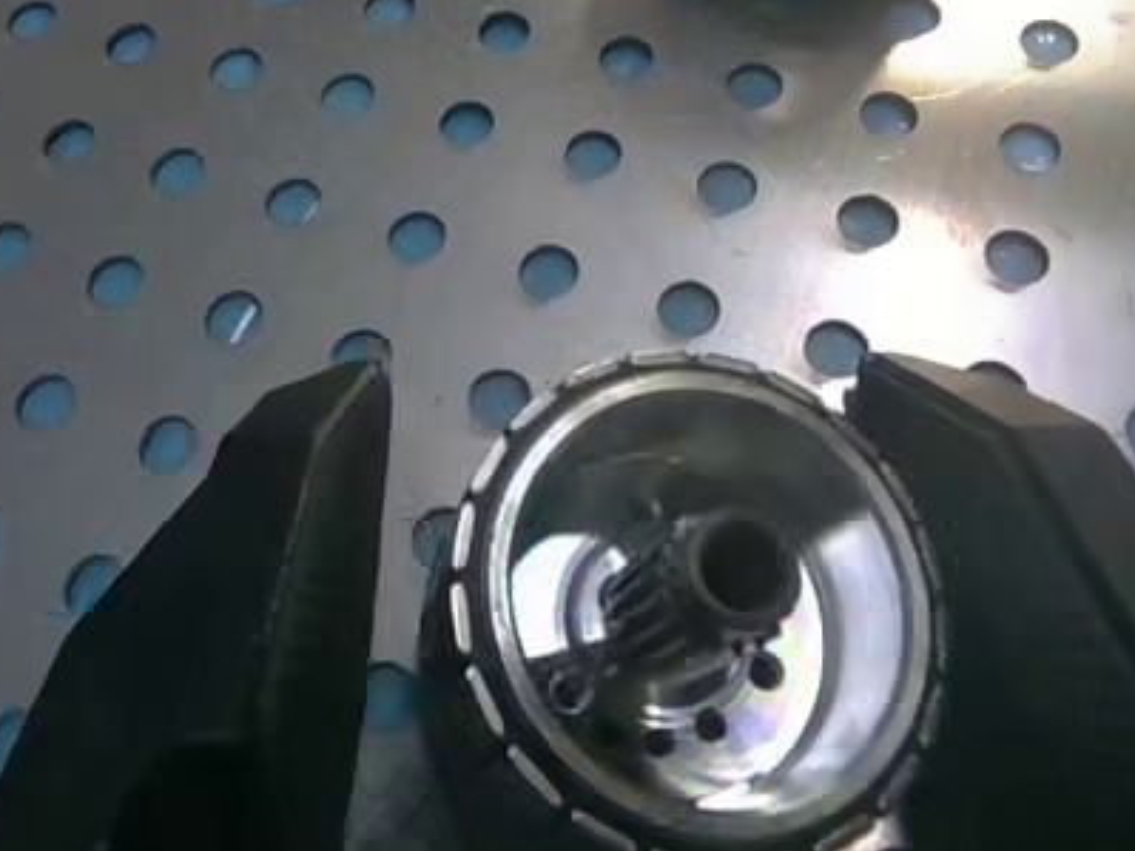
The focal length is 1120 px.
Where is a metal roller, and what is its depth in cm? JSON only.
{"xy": [692, 650], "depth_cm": 8.5}
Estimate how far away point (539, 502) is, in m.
0.091
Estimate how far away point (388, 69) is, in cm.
13.6
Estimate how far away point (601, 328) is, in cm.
11.7
